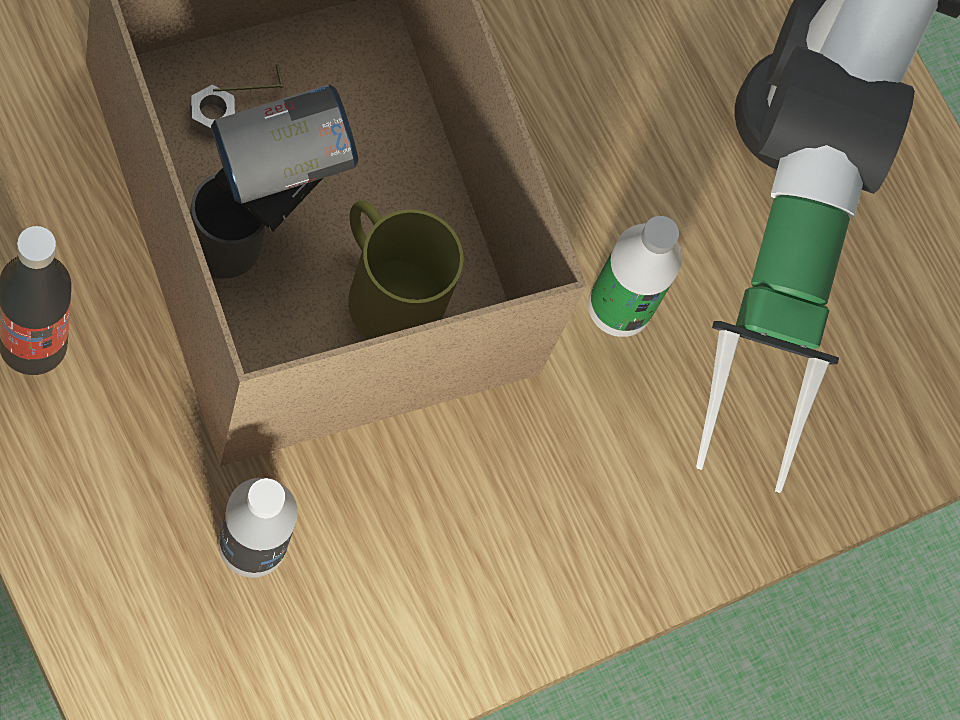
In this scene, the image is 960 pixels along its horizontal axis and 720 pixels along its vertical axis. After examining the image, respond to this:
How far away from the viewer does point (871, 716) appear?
131.53 inches

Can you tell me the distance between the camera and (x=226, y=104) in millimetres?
2617

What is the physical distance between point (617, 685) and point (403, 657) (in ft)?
2.792

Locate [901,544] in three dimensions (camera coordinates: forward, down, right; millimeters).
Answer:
(3419, 217, 496)

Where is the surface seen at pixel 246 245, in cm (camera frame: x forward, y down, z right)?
(251.9, -9.9, -20.2)

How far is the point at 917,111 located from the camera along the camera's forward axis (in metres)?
2.751

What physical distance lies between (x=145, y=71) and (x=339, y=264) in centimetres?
25.3

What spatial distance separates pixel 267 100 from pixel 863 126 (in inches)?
25.37

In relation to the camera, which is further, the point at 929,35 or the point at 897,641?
the point at 929,35

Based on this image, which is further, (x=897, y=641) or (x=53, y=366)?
(x=897, y=641)

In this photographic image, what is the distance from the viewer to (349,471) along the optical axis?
254.2cm

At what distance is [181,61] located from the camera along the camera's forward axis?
104.21 inches

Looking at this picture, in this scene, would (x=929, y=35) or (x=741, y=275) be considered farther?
(x=929, y=35)

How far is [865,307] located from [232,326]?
58.3 centimetres

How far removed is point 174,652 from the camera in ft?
8.082

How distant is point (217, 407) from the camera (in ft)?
8.058

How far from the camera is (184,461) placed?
2522 millimetres
